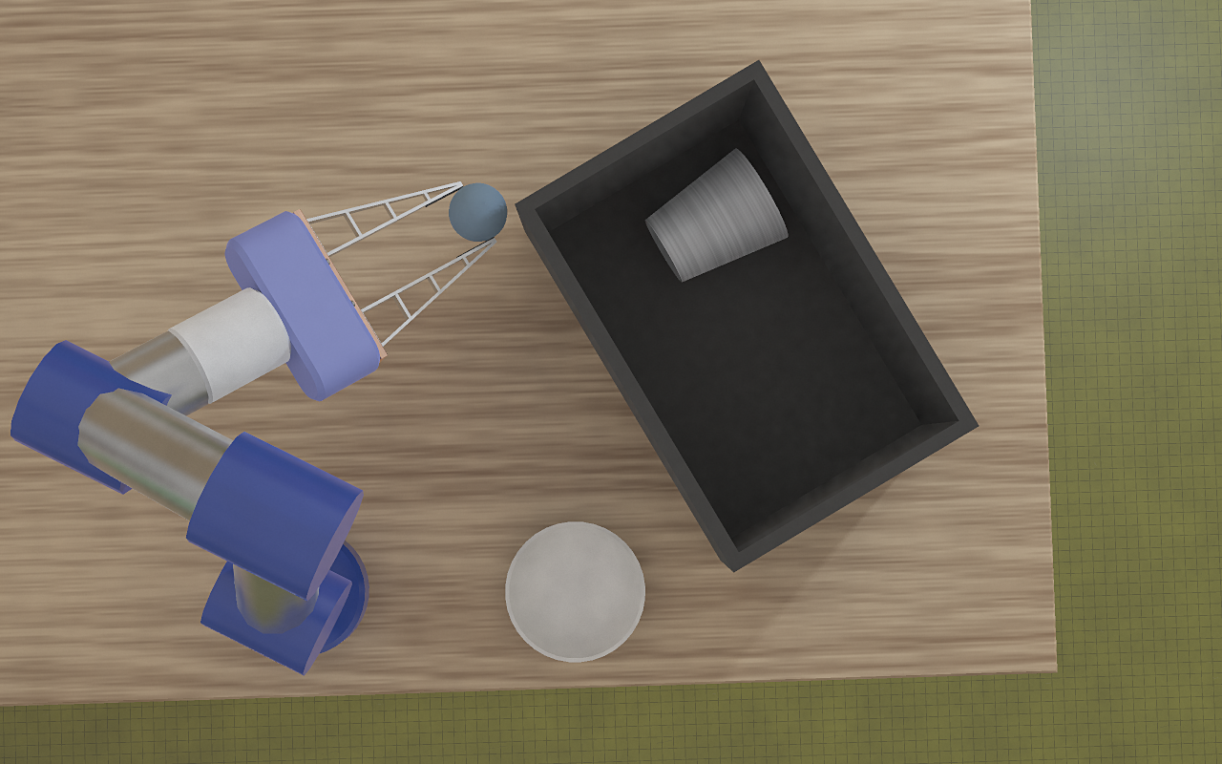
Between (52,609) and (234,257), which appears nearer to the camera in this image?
(234,257)

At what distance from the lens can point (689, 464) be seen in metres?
1.556

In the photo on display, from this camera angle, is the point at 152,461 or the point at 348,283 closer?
the point at 152,461

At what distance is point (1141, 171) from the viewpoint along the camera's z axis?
2.309 metres

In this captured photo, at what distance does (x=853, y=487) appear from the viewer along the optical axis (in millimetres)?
1389

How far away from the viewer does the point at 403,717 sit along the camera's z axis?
2.284m

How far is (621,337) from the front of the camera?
1560 mm

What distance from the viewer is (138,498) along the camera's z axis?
5.111ft

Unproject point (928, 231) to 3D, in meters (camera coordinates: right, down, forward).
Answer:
(0.250, -0.118, 1.566)

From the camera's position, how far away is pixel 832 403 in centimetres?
155.8

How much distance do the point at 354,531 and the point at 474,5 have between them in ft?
1.395

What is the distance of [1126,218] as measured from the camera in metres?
2.307

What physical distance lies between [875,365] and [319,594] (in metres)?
0.474

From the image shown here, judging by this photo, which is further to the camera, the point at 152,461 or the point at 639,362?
the point at 639,362

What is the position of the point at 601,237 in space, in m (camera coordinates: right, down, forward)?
(-0.007, -0.114, 1.563)

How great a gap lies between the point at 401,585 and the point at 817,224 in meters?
0.427

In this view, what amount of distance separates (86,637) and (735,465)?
525 mm
